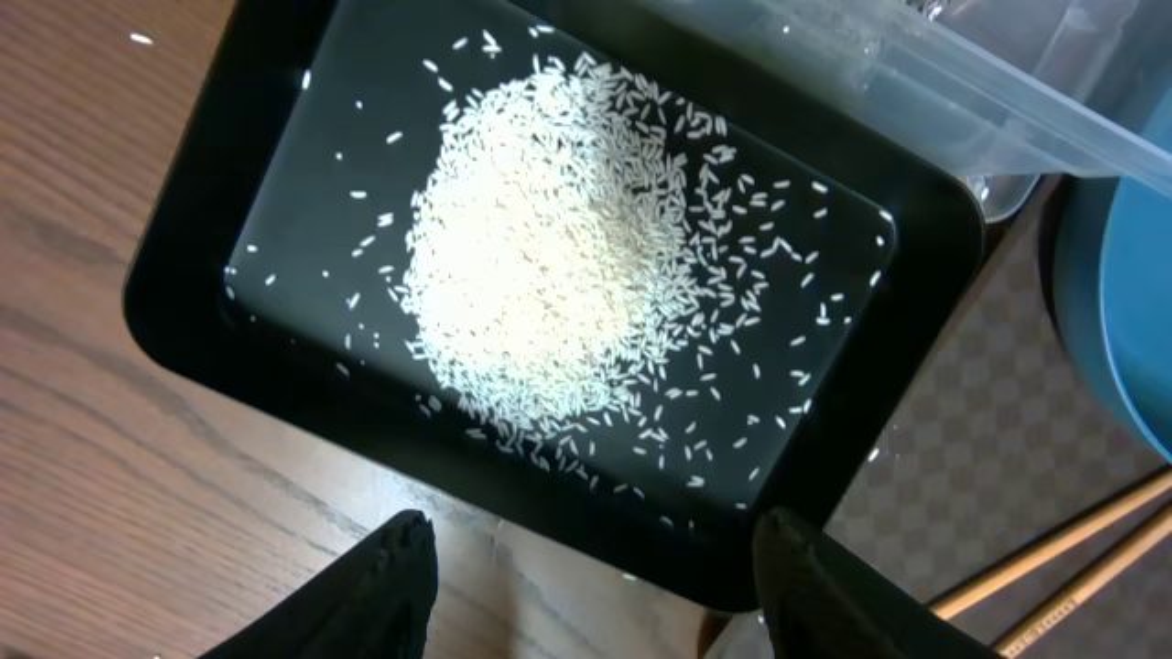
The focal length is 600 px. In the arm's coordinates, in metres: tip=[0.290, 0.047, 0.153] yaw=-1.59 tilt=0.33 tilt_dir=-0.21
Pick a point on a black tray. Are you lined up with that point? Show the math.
Black tray: at (253, 345)
Where the gripper would land: (563, 358)
Error right in the picture: about -0.130 m
Error up in the picture: about 0.006 m
Picture right, in the arm's axes = (cos(yaw), sin(yaw)) = (cos(-1.59), sin(-1.59)) = (-0.019, -1.000)
Picture up, in the arm's axes = (-sin(yaw), cos(yaw)) = (1.000, -0.019)
Move = error right * picture right + error up * picture up = -0.130 * (-0.019, -1.000) + 0.006 * (1.000, -0.019) = (0.008, 0.130) m
New position = tip + move = (0.290, 0.047) + (0.008, 0.130) = (0.298, 0.177) m
Distance to move = sqrt(0.008^2 + 0.130^2) = 0.130 m
Lined up (within 0.02 m)? 0.130 >= 0.02, so no
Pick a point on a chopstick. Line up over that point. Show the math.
Chopstick: at (1125, 509)
Where the gripper would land: (563, 358)
Error right in the picture: about 0.265 m
Error up in the picture: about -0.072 m
Picture right, in the arm's axes = (cos(yaw), sin(yaw)) = (cos(-1.59), sin(-1.59)) = (-0.019, -1.000)
Picture up, in the arm's axes = (-sin(yaw), cos(yaw)) = (1.000, -0.019)
Move = error right * picture right + error up * picture up = 0.265 * (-0.019, -1.000) + (-0.072) * (1.000, -0.019) = (-0.077, -0.264) m
New position = tip + move = (0.290, 0.047) + (-0.077, -0.264) = (0.213, -0.217) m
Distance to move = sqrt((-0.077)^2 + (-0.264)^2) = 0.275 m
Already lined up (within 0.02 m)? 0.275 >= 0.02, so no
